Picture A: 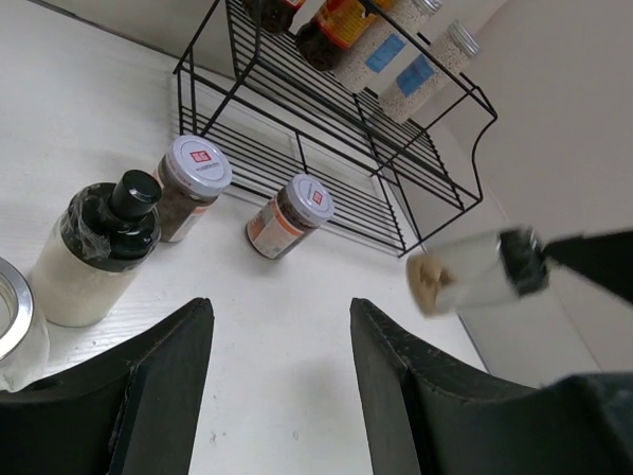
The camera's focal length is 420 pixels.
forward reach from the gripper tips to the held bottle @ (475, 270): 13.4cm
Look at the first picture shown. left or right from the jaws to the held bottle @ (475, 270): right
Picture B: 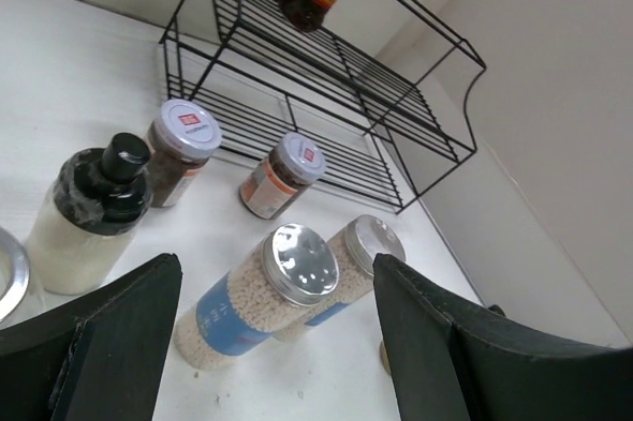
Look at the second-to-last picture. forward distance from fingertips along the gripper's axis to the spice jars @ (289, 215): 24.0cm
